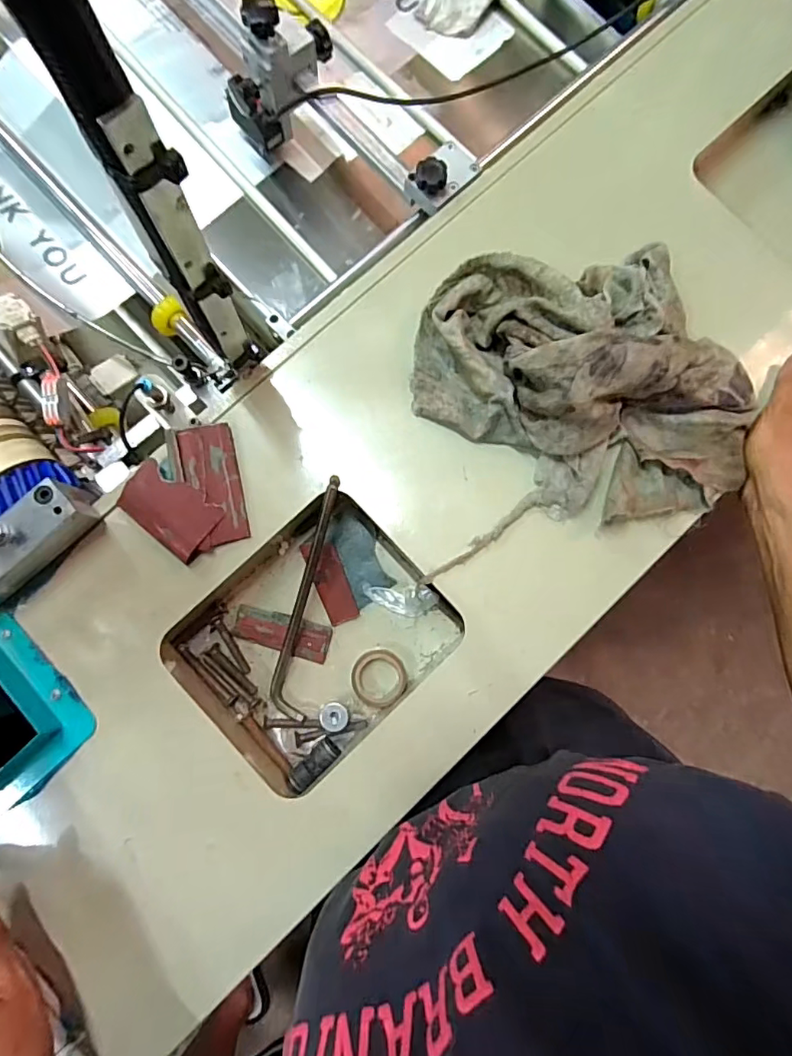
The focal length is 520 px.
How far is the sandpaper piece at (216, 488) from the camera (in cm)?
40.4
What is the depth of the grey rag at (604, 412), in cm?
39.6
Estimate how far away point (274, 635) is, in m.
0.445
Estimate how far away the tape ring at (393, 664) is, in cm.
44.1
